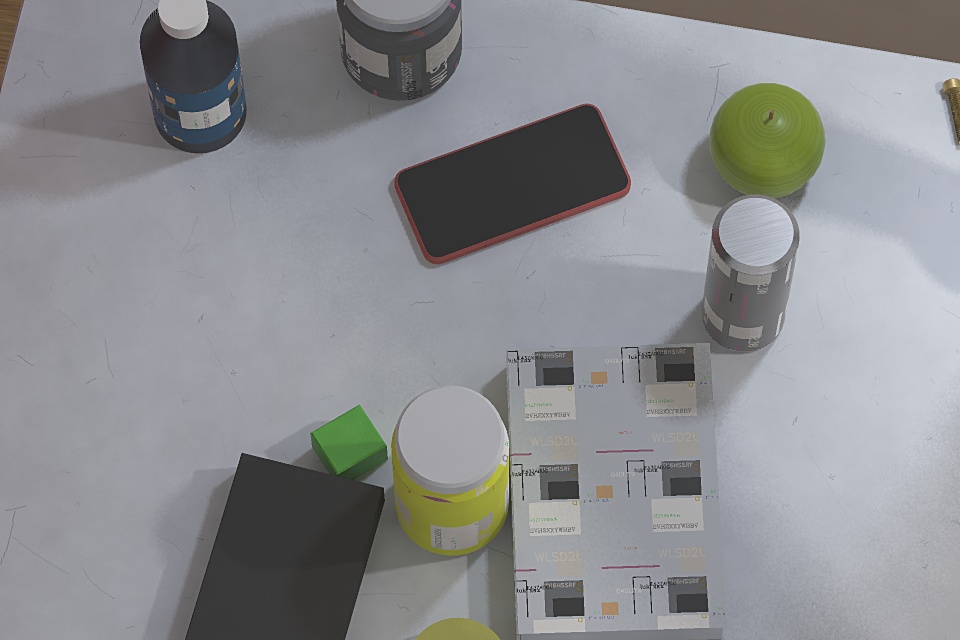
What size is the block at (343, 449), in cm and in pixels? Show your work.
Physical size ≈ 3.9 cm
Edges: (322, 462), (376, 430)
Size in pixels = √((376 - 322)² + (462 - 430)²) = 63 px
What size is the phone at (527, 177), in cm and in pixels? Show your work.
Physical size ≈ 14.3 cm
Edges: (409, 221), (615, 145)
Size in pixels = √((615 - 409)² + (221 - 145)²) = 220 px
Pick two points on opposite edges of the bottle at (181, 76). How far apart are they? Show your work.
Physical size ≈ 6.0 cm
Edges: (146, 81), (240, 68)
Size in pixels = √((240 - 146)² + (81 - 68)²) = 95 px
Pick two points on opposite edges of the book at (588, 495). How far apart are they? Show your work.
Physical size ≈ 12.8 cm
Edges: (511, 498), (718, 490)
Size in pixels = √((718 - 511)² + (498 - 490)²) = 207 px
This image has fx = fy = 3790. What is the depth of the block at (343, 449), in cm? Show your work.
Depth = focal length · physical size / size in pixels = 3790 · 3.9 / 63 = 234.6 cm
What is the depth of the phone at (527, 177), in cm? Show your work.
Depth = focal length · physical size / size in pixels = 3790 · 14.3 / 220 = 246.3 cm
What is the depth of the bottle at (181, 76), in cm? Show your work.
Depth = focal length · physical size / size in pixels = 3790 · 6.0 / 95 = 239.4 cm
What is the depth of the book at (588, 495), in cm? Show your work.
Depth = focal length · physical size / size in pixels = 3790 · 12.8 / 207 = 234.4 cm
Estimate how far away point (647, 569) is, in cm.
231.4
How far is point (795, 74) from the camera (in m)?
2.474
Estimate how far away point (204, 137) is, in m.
2.433
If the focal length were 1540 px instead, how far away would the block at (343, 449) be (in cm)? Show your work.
Depth = focal length · physical size / size in pixels = 1540 · 3.9 / 63 = 95.3 cm
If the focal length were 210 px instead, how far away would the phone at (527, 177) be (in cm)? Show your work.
Depth = focal length · physical size / size in pixels = 210 · 14.3 / 220 = 13.7 cm
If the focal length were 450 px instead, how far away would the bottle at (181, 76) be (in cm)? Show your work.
Depth = focal length · physical size / size in pixels = 450 · 6.0 / 95 = 28.4 cm
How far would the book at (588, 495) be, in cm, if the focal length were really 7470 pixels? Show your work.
Depth = focal length · physical size / size in pixels = 7470 · 12.8 / 207 = 461.9 cm
